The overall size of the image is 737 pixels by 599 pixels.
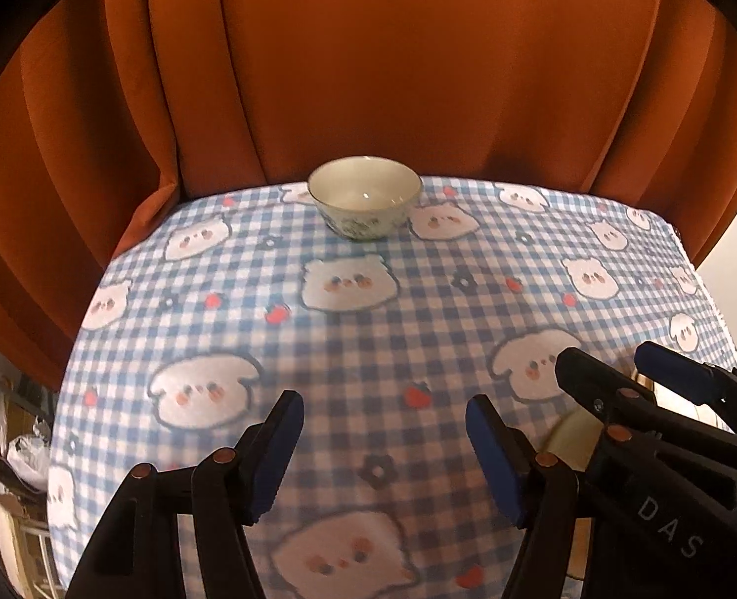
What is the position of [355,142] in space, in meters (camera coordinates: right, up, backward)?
(-0.021, 0.233, -0.407)

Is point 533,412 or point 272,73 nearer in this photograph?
point 533,412

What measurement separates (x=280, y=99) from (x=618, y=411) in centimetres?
44.9

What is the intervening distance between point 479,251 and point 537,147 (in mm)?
253

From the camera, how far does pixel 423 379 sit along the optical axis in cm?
25.8

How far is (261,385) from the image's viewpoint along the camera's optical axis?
250 millimetres

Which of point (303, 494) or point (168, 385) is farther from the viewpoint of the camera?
point (168, 385)

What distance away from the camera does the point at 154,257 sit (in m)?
0.350

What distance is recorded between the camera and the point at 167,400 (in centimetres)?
23.3

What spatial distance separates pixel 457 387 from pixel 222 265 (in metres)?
0.297

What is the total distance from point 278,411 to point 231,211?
39.0 cm

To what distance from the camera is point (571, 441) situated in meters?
0.144

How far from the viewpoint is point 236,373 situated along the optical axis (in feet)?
0.838

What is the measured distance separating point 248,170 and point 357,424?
1.284ft

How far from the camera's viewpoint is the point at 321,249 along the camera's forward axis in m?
0.357

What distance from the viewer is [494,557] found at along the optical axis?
0.517ft

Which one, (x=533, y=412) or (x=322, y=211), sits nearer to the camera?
(x=533, y=412)

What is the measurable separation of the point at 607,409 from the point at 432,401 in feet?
0.586

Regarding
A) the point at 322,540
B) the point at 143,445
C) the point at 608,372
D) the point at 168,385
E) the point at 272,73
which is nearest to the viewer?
the point at 608,372

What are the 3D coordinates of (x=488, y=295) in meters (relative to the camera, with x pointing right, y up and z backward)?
(0.132, 0.006, -0.319)

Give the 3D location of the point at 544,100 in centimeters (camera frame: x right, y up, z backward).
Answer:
(26.6, 31.5, -33.6)

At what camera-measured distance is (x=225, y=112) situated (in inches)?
12.43

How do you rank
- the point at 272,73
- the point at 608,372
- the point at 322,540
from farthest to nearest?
the point at 272,73 > the point at 322,540 > the point at 608,372
